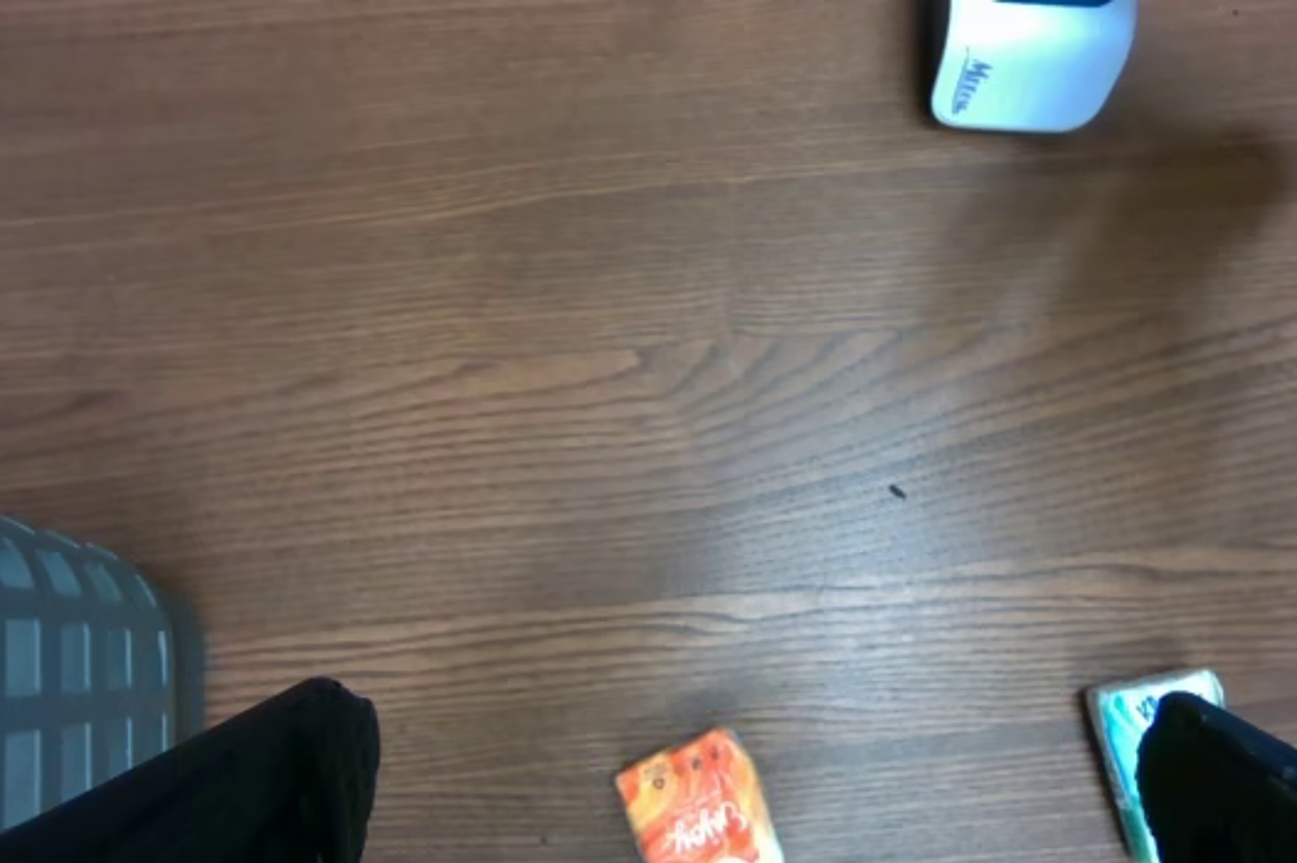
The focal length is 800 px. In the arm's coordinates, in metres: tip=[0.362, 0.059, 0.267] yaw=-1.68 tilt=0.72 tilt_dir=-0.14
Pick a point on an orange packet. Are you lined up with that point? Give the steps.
Orange packet: pixel (691, 790)
Where the gripper would land if lowered vertically: (727, 679)
Gap right in the picture ≈ -0.013 m
Gap up in the picture ≈ -0.043 m
Picture right, in the arm's axes = (cos(yaw), sin(yaw)) = (cos(-1.68), sin(-1.68)) = (-0.109, -0.994)
Picture up, in the arm's axes = (-sin(yaw), cos(yaw)) = (0.994, -0.109)
Move = gap right × picture right + gap up × picture up = -0.013 × (-0.109, -0.994) + (-0.043) × (0.994, -0.109) = (-0.041, 0.018) m
New position = tip + move = (0.362, 0.059) + (-0.041, 0.018) = (0.321, 0.077) m
Length of the move = √((-0.041)² + 0.018²) = 0.045 m
Lined up (within 0.02 m)? 0.045 ≥ 0.02, so no
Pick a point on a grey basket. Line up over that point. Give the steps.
Grey basket: pixel (72, 669)
Where the gripper would land if lowered vertically: (727, 679)
Gap right in the picture ≈ -0.211 m
Gap up in the picture ≈ 0.002 m
Picture right, in the arm's axes = (cos(yaw), sin(yaw)) = (cos(-1.68), sin(-1.68)) = (-0.109, -0.994)
Picture up, in the arm's axes = (-sin(yaw), cos(yaw)) = (0.994, -0.109)
Move = gap right × picture right + gap up × picture up = -0.211 × (-0.109, -0.994) + 0.002 × (0.994, -0.109) = (0.025, 0.210) m
New position = tip + move = (0.362, 0.059) + (0.025, 0.210) = (0.387, 0.269) m
Length of the move = √(0.025² + 0.210²) = 0.211 m
Lined up before moving (within 0.02 m)? 0.211 ≥ 0.02, so no
